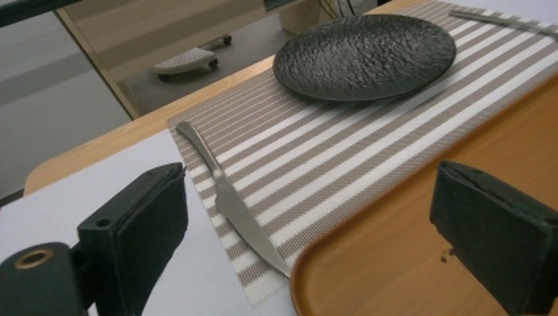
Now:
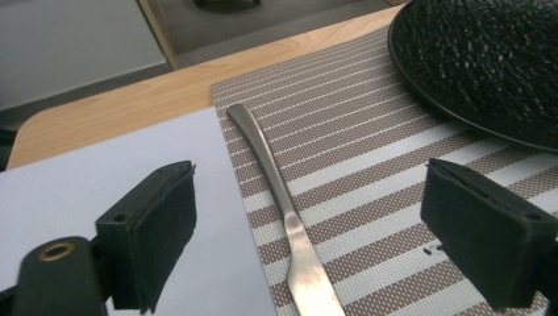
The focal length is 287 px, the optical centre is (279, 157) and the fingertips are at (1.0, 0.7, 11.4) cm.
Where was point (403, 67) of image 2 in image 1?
[281, 78]
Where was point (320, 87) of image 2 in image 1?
[238, 101]
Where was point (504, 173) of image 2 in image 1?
[345, 122]
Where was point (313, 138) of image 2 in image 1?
[232, 131]
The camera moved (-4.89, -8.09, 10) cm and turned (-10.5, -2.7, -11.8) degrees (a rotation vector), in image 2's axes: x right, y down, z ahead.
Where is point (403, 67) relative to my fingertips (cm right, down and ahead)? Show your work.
Match in image 1: (281, 78)
Lens distortion: small
With the camera's turn undone = (281, 78) rotated by (10.5, 2.7, 11.8) degrees = (318, 22)
Shift in x = 318 - 403 = -85 px
Pixels from centre = 318 - 279 = 39 px
Depth = (focal length * move right - pixels from centre * move ahead) / shift = (287 * (-4.89) - 39 * 10) / (-85) = (-1403.43 - 390) / (-85) = -1793.43 / (-85) = 21.1 cm
Right of the camera = (x - centre x) * depth / focal length = (403 - 279) * 21.1 / 287 = 9.1 cm
Down from the camera = (y - centre y) * depth / focal length = (67 - 157) * 21.1 / 287 = -6.6 cm
From the fingertips = (right, down, depth) - fingertips = (9.1, -6.6, 21.1) - (1.0, 0.7, 11.4) = (8.1, -7.3, 9.7) cm
Between the fingers? no
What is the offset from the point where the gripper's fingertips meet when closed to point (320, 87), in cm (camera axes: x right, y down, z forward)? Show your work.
Match in image 1: (238, 101)
Lens distortion: small
With the camera's turn undone = (238, 101) rotated by (10.5, 2.7, 11.8) degrees = (268, 38)
Shift in x = 268 - 320 = -52 px
Pixels from centre = 268 - 279 = -11 px
Depth = (focal length * move right - pixels from centre * move ahead) / shift = (287 * (-4.89) - (-11) * 10) / (-52) = (-1403.43 - (-110)) / (-52) = -1293.43 / (-52) = 24.9 cm
Right of the camera = (x - centre x) * depth / focal length = (320 - 279) * 24.9 / 287 = 3.6 cm
Down from the camera = (y - centre y) * depth / focal length = (87 - 157) * 24.9 / 287 = -6.1 cm
From the fingertips = (right, down, depth) - fingertips = (3.6, -6.1, 24.9) - (1.0, 0.7, 11.4) = (2.6, -6.8, 13.5) cm
Between the fingers? no
